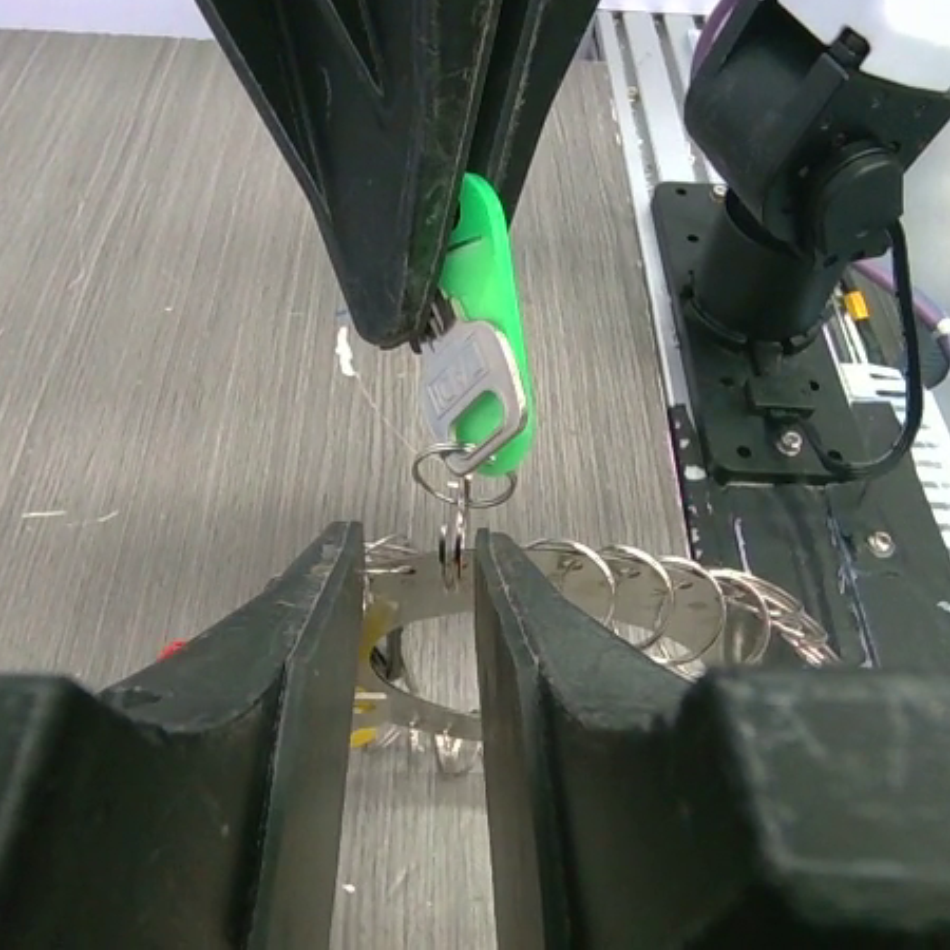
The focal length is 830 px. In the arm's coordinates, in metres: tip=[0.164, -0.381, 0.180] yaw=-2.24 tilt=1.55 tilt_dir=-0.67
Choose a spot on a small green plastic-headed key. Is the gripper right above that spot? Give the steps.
Small green plastic-headed key: pixel (476, 368)
Spot straight below the gripper: (417, 799)
Offset right in the picture ~ 0.010 m
Offset up in the picture ~ 0.009 m
Picture right, in the arm's axes = (cos(yaw), sin(yaw)) = (cos(-2.24), sin(-2.24)) = (-0.620, -0.784)
Picture up, in the arm's axes = (-sin(yaw), cos(yaw)) = (0.784, -0.620)
Move = offset right * picture right + offset up * picture up = 0.010 * (-0.620, -0.784) + 0.009 * (0.784, -0.620) = (0.001, -0.013) m
New position = tip + move = (0.164, -0.381) + (0.001, -0.013) = (0.165, -0.394) m
Length of the move = sqrt(0.001**2 + (-0.013)**2) = 0.013 m
Lined up (within 0.02 m)? 0.013 < 0.02, so yes
